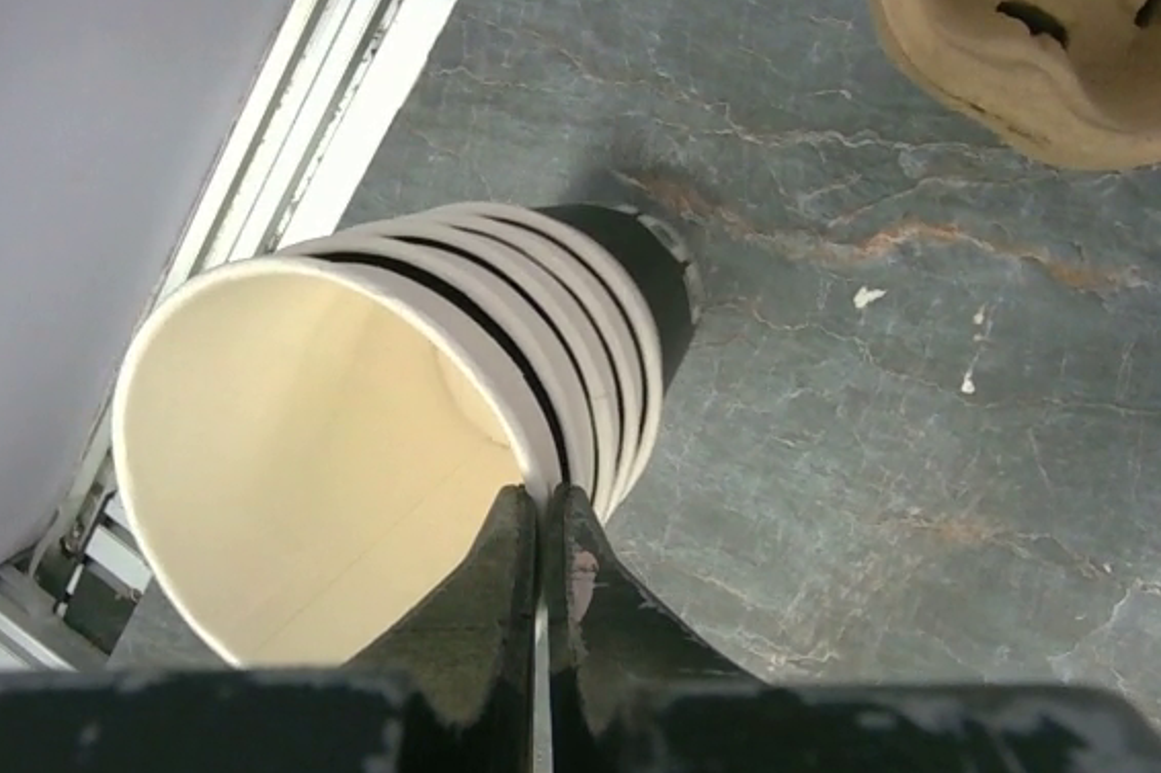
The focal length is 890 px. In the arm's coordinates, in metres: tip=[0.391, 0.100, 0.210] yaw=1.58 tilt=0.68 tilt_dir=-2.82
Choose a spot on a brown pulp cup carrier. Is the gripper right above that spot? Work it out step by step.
Brown pulp cup carrier: at (1125, 27)
Spot straight below the gripper: (678, 322)
Error right in the image ≈ 0.127 m
Error up in the image ≈ 0.094 m
Image right, in the arm's axes = (cos(yaw), sin(yaw)) = (cos(1.58), sin(1.58)) = (-0.009, 1.000)
Image up, in the arm's axes = (-sin(yaw), cos(yaw)) = (-1.000, -0.009)
Move = error right × image right + error up × image up = 0.127 × (-0.009, 1.000) + 0.094 × (-1.000, -0.009) = (-0.095, 0.126) m
New position = tip + move = (0.391, 0.100) + (-0.095, 0.126) = (0.296, 0.226) m
Length of the move = √((-0.095)² + 0.126²) = 0.158 m
Lined up (within 0.02 m)? 0.158 ≥ 0.02, so no
